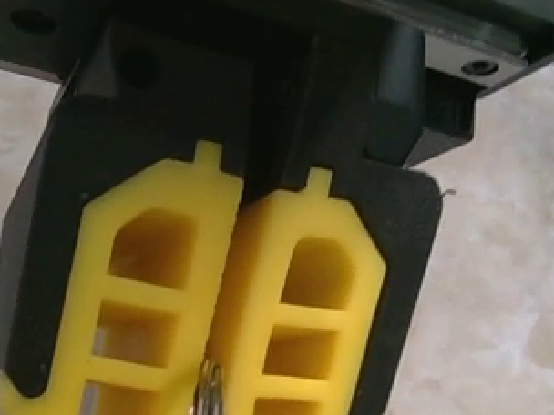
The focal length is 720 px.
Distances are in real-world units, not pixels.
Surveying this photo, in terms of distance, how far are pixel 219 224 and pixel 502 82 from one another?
0.063 metres

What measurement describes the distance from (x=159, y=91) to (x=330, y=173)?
25 mm

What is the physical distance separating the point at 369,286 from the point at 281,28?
0.038 meters

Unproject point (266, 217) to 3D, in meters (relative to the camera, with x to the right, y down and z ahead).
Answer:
(-0.001, 0.001, 0.097)

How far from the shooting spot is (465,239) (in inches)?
17.60

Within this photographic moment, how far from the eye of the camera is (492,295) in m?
0.414

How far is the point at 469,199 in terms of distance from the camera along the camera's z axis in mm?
475

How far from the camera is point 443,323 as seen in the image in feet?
1.308

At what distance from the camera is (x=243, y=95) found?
0.098m

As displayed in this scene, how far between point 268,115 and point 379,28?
0.019 m

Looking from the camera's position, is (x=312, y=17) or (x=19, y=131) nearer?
(x=312, y=17)

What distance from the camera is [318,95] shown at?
0.098 metres

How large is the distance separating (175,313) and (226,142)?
24mm

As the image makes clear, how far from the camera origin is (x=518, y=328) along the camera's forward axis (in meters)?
0.397

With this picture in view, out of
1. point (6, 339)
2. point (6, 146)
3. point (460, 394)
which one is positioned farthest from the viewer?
point (6, 146)

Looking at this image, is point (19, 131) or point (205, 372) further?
point (19, 131)

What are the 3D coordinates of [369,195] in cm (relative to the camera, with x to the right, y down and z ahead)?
(1.3, -0.2, 10.2)

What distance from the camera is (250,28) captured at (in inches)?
3.83

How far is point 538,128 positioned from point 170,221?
483mm

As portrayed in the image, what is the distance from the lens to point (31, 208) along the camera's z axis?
0.087 metres

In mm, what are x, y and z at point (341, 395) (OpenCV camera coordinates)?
(9, 27, 104)

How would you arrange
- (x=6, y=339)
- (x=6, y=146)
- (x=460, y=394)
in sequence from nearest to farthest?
1. (x=6, y=339)
2. (x=460, y=394)
3. (x=6, y=146)

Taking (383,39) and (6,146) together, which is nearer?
(383,39)
